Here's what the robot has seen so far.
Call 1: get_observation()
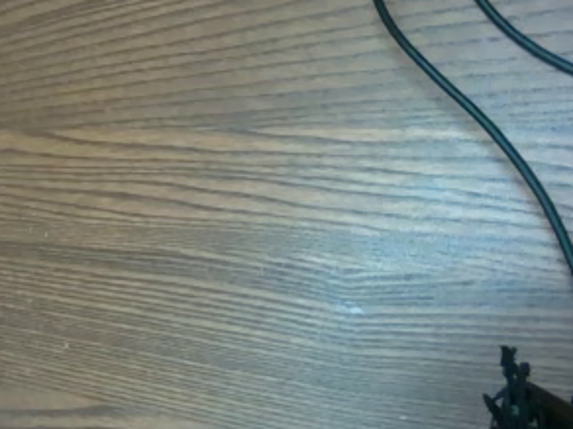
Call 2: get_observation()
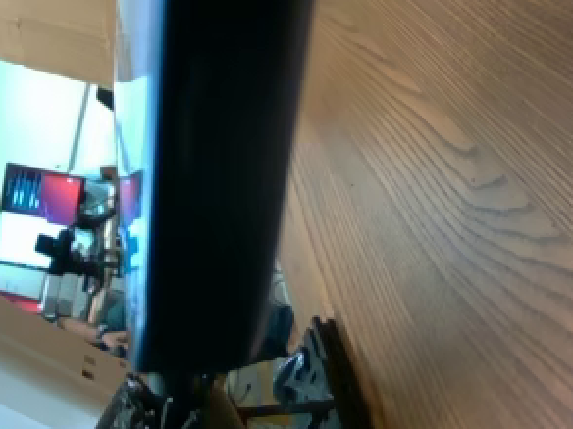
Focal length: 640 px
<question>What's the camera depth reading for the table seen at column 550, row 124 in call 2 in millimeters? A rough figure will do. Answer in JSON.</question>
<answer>{"result_mm": 370}</answer>
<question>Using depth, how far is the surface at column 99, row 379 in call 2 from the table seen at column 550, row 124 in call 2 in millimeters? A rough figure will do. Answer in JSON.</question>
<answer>{"result_mm": 285}</answer>
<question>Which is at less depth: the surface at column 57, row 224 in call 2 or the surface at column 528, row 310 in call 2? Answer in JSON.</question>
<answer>{"result": "surface at column 528, row 310 in call 2"}</answer>
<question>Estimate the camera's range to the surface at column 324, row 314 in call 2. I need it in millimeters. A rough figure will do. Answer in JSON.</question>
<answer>{"result_mm": 579}</answer>
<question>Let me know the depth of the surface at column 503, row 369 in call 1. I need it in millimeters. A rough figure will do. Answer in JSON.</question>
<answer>{"result_mm": 305}</answer>
